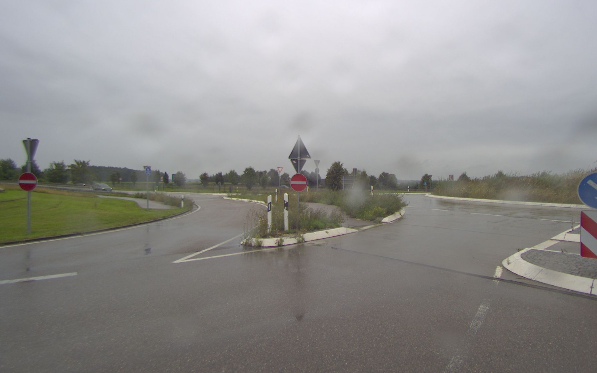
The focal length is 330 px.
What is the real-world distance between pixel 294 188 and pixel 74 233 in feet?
24.1

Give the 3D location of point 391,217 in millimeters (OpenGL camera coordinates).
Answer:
(3916, -1235, -13592)

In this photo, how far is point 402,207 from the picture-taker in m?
17.9

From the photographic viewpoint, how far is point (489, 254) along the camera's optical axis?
6.41 meters

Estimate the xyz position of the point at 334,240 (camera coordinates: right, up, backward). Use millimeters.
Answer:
(1101, -1598, -10050)

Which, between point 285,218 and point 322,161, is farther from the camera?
point 322,161

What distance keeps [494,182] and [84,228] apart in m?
28.4

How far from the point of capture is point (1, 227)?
1173 cm

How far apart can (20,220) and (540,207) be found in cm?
1735

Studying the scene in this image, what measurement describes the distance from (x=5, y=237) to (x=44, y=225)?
3.62 m

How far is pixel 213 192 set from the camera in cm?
5145

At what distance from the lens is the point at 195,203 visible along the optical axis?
93.2 ft

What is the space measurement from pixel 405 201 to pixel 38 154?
51.6ft

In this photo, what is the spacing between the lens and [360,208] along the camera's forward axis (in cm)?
1435

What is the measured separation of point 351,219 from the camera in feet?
43.1

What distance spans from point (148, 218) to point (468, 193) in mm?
23791

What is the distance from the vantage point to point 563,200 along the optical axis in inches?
213

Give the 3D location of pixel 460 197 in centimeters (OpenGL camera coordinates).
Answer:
(1269, -80, -2520)

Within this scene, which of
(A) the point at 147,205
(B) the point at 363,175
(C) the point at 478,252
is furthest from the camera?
(B) the point at 363,175

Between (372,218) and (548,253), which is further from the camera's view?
(372,218)

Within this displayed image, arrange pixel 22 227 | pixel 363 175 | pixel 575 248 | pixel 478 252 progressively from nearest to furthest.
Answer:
pixel 575 248 < pixel 478 252 < pixel 22 227 < pixel 363 175

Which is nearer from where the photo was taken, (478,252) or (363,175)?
(478,252)

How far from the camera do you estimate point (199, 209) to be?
25.3 metres
